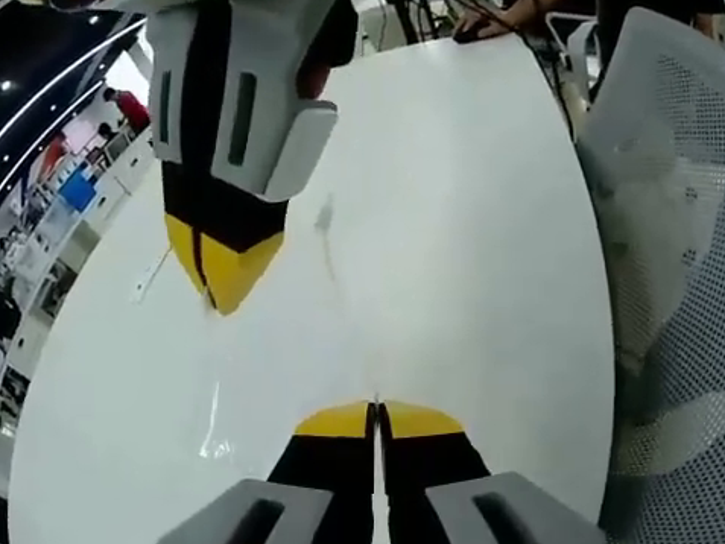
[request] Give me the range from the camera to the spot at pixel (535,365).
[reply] 17.9 centimetres
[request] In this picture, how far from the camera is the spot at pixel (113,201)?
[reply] 178.9 centimetres
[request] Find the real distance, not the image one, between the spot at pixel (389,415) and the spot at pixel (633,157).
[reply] 27.7 centimetres
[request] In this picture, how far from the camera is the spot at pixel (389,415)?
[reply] 9.9 centimetres
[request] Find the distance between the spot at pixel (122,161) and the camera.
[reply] 188.0 centimetres
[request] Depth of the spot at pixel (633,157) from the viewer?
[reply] 18.7 centimetres
